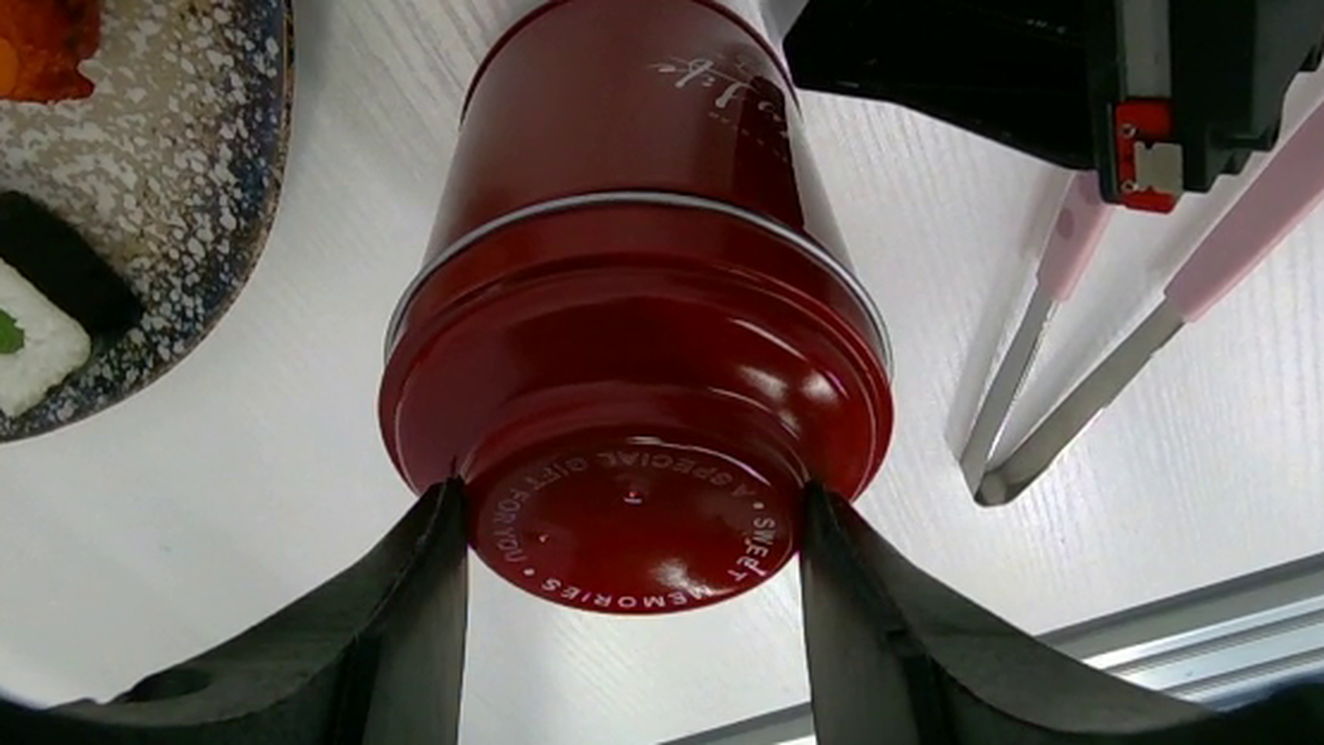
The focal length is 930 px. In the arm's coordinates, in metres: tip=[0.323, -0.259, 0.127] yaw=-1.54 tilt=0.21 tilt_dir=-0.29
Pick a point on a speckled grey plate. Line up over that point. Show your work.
Speckled grey plate: pixel (163, 168)
Spot straight below the gripper: (650, 506)
Offset right in the picture ≈ -0.111 m
Offset up in the picture ≈ 0.010 m
Picture right, in the arm's axes = (cos(yaw), sin(yaw)) = (cos(-1.54), sin(-1.54)) = (0.031, -1.000)
Picture up, in the arm's axes = (-sin(yaw), cos(yaw)) = (1.000, 0.031)
Move = offset right × picture right + offset up × picture up = -0.111 × (0.031, -1.000) + 0.010 × (1.000, 0.031) = (0.007, 0.111) m
Target = tip + move = (0.323, -0.259) + (0.007, 0.111) = (0.330, -0.148) m
Length of the move = √(0.007² + 0.111²) = 0.111 m
Lined up before moving (within 0.02 m)? 0.111 ≥ 0.02, so no
